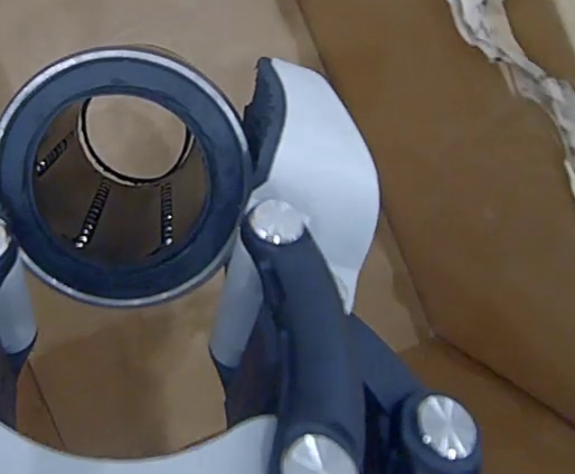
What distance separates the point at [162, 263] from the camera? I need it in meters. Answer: Judging by eye, the point at [162, 263] is 0.096 metres from the camera.
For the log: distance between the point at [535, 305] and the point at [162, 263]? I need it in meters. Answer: In the real scene, the point at [535, 305] and the point at [162, 263] are separated by 0.184 metres, point to point.
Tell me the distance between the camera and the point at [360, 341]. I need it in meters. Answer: In camera coordinates, the point at [360, 341] has a depth of 0.090 metres.
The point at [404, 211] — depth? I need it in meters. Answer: Relative to the camera, the point at [404, 211] sits at a depth of 0.307 metres.
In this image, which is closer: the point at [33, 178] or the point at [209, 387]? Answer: Comparing the point at [33, 178] and the point at [209, 387], the smaller distance from the camera belongs to the point at [33, 178].
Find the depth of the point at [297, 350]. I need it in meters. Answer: The point at [297, 350] sits 0.079 metres from the camera.
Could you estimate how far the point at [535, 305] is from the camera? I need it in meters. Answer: The distance from the camera to the point at [535, 305] comes out to 0.239 metres.
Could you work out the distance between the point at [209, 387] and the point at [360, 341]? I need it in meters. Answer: The real-world distance between the point at [209, 387] and the point at [360, 341] is approximately 0.243 metres.
